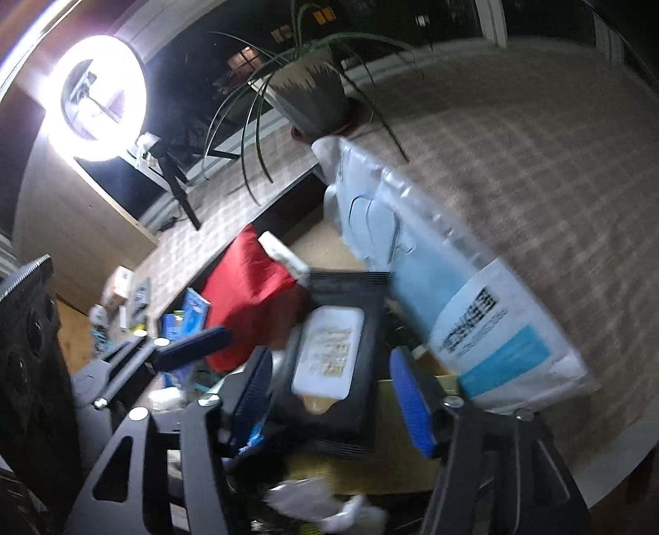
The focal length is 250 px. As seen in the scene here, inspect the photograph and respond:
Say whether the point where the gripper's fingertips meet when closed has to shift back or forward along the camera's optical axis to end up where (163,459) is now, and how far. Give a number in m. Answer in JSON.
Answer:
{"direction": "back", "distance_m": 0.079}

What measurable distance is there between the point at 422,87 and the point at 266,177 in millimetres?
342

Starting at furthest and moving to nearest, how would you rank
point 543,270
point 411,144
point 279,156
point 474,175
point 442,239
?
point 279,156 → point 411,144 → point 474,175 → point 543,270 → point 442,239

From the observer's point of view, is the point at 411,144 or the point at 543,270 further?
the point at 411,144

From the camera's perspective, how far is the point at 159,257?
1.488 ft

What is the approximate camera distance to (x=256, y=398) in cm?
8.6

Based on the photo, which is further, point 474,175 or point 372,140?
point 372,140

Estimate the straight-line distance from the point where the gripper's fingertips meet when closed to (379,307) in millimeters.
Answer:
61

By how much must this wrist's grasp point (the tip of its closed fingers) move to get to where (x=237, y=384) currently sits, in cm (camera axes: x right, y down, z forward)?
(-3.4, 0.1, -4.7)

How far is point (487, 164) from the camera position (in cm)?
25.2

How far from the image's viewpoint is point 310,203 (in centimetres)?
28.7

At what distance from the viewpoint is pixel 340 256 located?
0.279m

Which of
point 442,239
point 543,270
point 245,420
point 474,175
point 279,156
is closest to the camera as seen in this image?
point 245,420

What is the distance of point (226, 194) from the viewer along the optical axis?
0.428m

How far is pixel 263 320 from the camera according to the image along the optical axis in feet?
0.624

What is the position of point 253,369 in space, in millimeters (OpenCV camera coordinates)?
(-30, 34, 92)

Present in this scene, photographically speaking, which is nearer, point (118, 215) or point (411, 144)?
point (411, 144)

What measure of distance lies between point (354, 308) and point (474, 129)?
0.325 meters

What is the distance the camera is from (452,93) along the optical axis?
1.056 ft

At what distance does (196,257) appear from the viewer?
394 millimetres

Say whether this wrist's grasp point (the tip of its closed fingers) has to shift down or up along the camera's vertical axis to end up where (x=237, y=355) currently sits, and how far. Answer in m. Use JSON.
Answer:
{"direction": "down", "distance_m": 0.026}

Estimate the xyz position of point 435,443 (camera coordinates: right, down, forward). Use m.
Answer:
(0.030, 0.046, 0.057)

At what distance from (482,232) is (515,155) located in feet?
0.490

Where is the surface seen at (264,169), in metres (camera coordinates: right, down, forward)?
(-0.113, -0.192, 0.398)

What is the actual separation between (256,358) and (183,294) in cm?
27.7

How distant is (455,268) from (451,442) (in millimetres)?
92

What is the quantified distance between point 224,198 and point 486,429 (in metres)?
0.485
